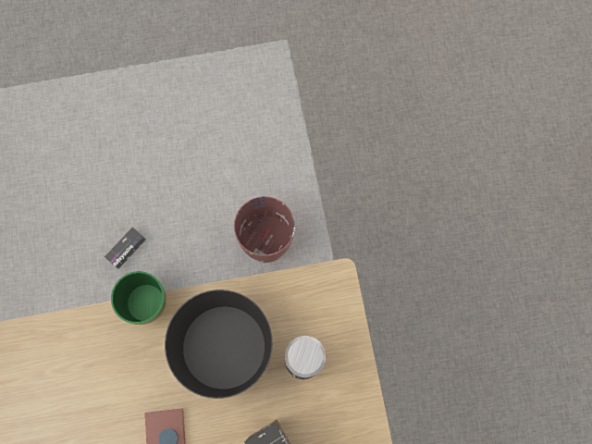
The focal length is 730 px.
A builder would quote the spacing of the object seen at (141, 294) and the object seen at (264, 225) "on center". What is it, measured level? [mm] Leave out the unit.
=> 202
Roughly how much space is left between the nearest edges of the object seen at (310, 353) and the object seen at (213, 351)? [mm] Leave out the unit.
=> 18
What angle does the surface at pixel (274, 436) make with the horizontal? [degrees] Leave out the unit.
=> 0
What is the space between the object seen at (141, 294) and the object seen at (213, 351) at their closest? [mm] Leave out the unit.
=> 24
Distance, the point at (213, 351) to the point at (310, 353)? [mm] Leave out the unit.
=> 191
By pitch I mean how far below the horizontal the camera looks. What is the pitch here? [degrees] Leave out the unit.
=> 77
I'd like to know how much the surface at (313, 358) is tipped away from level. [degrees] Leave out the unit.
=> 0
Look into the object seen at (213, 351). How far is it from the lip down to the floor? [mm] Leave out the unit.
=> 85
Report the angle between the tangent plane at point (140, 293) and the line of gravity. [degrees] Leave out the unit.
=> 89
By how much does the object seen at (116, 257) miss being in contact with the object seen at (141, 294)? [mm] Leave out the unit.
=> 36
